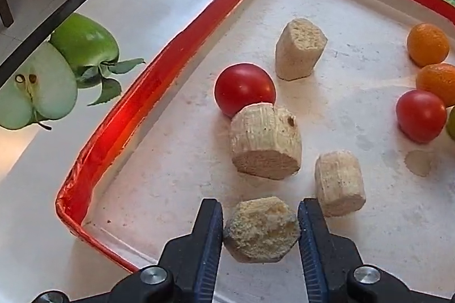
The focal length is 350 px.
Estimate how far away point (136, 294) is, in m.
0.070
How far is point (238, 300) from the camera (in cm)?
14.1
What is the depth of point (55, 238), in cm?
13.7
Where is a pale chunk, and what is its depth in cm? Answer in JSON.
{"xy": [262, 230], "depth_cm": 11.3}
